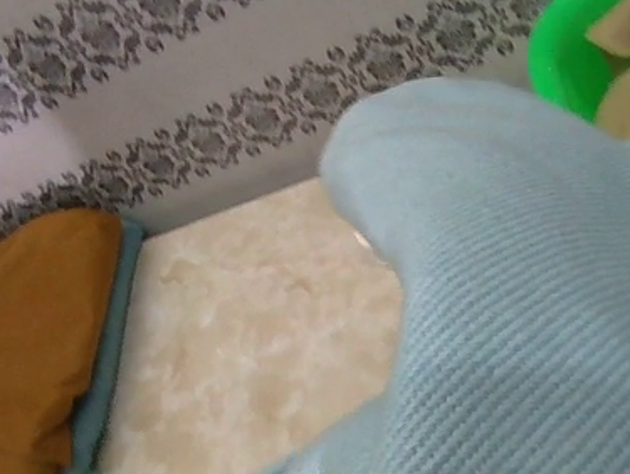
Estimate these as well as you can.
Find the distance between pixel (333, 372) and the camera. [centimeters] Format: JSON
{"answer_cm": 49.6}
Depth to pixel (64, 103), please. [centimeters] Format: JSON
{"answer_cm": 57.9}
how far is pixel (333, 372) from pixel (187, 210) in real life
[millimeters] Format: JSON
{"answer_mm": 271}
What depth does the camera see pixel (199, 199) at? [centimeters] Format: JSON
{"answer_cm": 67.4}
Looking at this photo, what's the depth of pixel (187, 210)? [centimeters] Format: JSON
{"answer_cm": 68.7}
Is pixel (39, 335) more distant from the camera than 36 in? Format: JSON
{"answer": false}
